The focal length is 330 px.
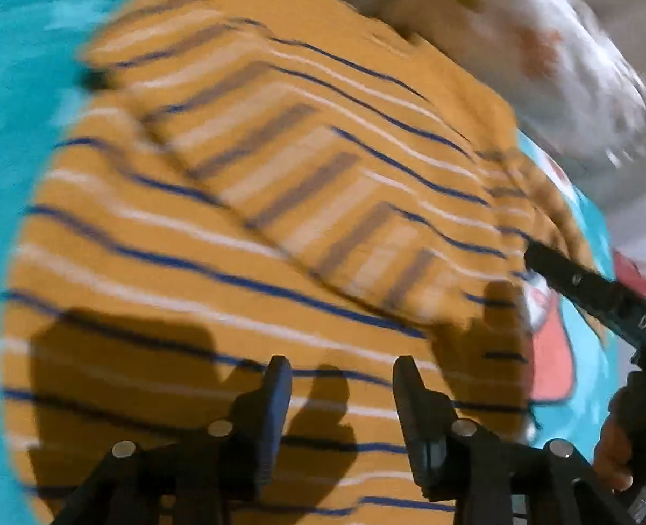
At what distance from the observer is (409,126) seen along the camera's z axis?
0.24m

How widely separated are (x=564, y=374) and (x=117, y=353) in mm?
415

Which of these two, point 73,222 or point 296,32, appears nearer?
point 73,222

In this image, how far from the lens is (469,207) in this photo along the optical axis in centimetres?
24.7

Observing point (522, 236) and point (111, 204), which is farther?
point (522, 236)

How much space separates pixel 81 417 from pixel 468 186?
301 millimetres

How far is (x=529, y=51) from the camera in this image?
0.867ft

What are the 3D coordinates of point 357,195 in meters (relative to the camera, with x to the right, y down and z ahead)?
(0.022, -0.043, 0.209)

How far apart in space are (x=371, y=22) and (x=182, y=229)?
30.3 centimetres

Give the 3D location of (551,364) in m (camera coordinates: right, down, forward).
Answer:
(0.244, 0.108, 0.279)

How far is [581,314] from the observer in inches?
13.34

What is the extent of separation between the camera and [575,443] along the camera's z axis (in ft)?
0.91

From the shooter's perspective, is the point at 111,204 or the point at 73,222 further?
the point at 111,204

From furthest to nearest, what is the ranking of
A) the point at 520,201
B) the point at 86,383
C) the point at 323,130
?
the point at 520,201 > the point at 323,130 > the point at 86,383

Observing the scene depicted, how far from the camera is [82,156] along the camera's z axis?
0.408ft

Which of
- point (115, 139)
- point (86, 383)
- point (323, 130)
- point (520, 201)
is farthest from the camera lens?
point (520, 201)

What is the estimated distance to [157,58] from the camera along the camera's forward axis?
6.17 inches

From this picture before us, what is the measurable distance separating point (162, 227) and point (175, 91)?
0.287 ft

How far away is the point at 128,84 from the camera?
0.475 ft

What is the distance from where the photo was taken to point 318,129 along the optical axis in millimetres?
206

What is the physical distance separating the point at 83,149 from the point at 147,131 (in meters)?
0.04

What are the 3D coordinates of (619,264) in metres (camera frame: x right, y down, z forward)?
(0.734, -0.004, 0.573)

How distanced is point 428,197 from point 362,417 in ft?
0.54
